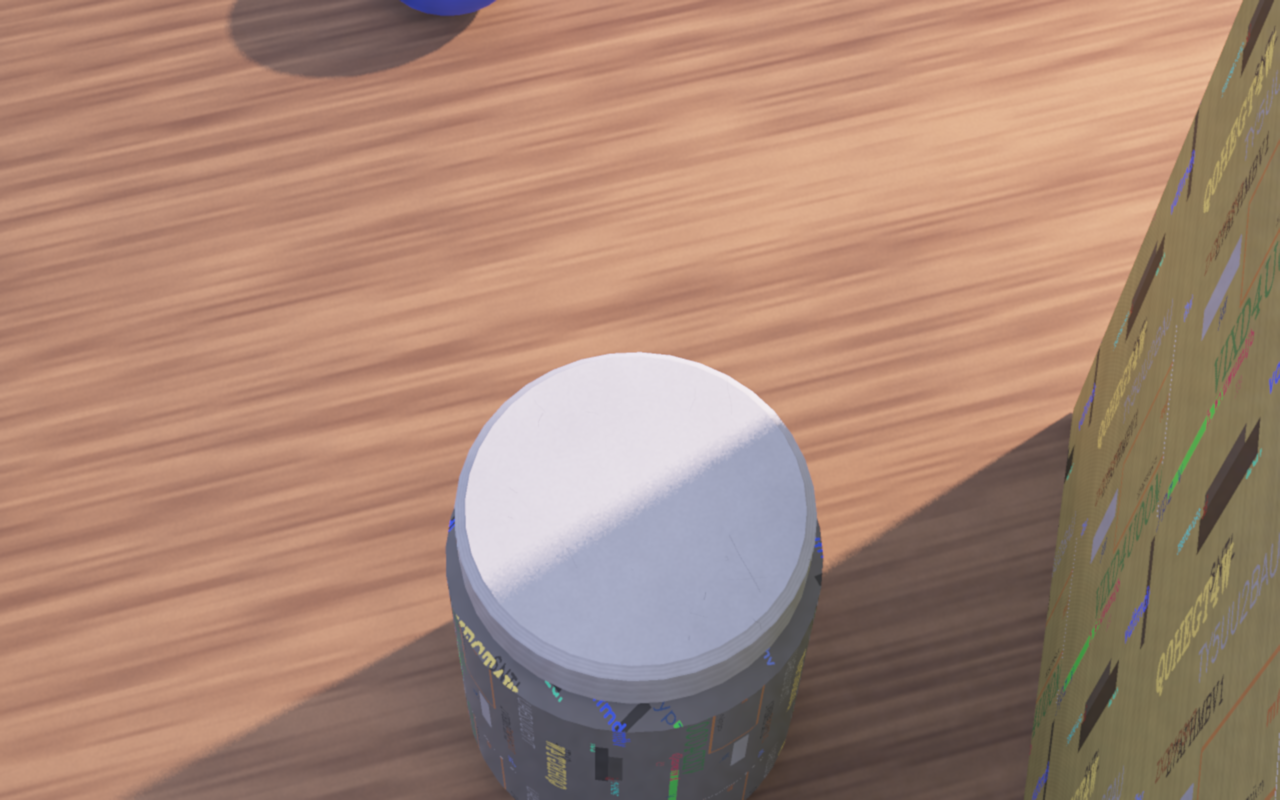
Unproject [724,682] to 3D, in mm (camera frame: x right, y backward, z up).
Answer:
(15, -375, -50)

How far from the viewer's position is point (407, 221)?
51.3 centimetres

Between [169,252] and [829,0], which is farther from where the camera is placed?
[829,0]

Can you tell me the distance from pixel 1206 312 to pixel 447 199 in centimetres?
22.8

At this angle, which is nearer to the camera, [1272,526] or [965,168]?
[1272,526]

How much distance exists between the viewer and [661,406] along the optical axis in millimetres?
383

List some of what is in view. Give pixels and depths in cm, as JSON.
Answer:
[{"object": "jar", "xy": [633, 583], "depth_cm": 36.6}]

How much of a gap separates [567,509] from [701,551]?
0.081 ft

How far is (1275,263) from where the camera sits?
29.0cm

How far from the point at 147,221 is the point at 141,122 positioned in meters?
0.03

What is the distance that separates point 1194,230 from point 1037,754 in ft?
0.41

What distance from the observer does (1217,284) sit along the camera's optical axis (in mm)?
332

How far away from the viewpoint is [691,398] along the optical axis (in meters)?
0.38

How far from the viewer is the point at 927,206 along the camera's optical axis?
1.696 ft

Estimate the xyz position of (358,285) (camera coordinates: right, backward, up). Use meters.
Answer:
(-0.067, -0.504, 0.027)

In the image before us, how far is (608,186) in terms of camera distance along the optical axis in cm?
51.8

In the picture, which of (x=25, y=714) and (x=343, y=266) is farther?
(x=343, y=266)

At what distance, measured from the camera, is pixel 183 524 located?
1.554ft
